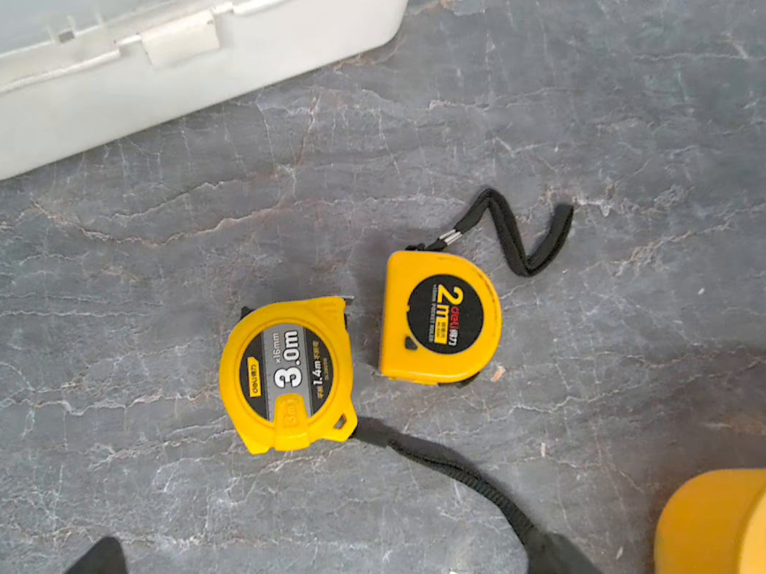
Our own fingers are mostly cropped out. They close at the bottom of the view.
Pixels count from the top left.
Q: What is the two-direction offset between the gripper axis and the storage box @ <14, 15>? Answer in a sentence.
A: Depth aside, aligning with the storage box @ <14, 15> needs a move of 11.2 cm left and 9.3 cm up.
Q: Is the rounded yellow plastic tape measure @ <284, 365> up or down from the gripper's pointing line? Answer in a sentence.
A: In the end effector's frame, pointing straight at the rounded yellow plastic tape measure @ <284, 365> requires the gripper to move down.
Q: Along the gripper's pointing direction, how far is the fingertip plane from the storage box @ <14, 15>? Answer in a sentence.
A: Depth-wise, along the approach, the storage box @ <14, 15> lies in front of the fingers by 13.7 cm.
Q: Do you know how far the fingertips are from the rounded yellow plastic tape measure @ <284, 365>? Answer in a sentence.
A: Right now, the rounded yellow plastic tape measure @ <284, 365> is 11.6 cm from the gripper tips.
